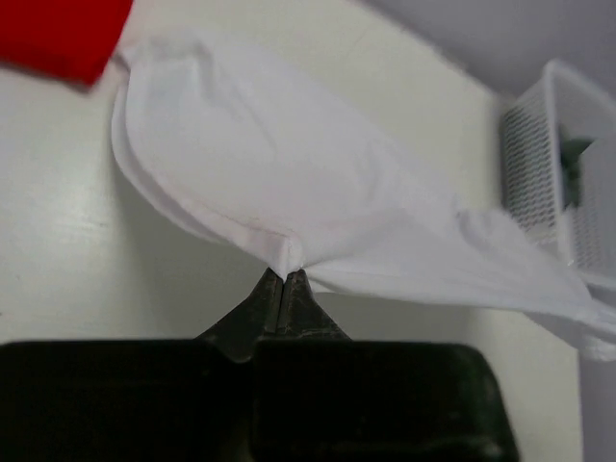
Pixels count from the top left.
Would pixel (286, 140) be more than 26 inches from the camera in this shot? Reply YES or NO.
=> NO
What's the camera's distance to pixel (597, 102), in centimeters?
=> roughly 66 centimeters
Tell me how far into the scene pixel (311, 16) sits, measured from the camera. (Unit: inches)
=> roughly 20 inches
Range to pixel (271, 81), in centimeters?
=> roughly 44 centimeters
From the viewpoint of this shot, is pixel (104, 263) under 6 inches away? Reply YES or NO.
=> NO
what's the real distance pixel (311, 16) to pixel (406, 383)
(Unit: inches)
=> roughly 22 inches
